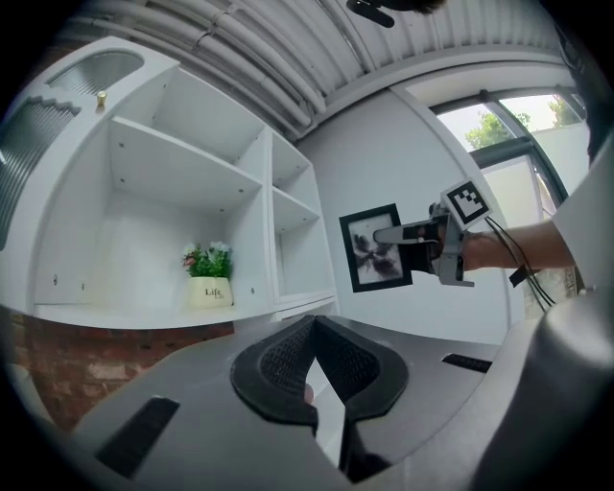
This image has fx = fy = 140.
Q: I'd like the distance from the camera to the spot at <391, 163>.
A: 77.1 cm.
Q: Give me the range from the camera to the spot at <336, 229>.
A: 93.5 cm.
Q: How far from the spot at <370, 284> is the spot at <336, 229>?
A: 69.7 cm.
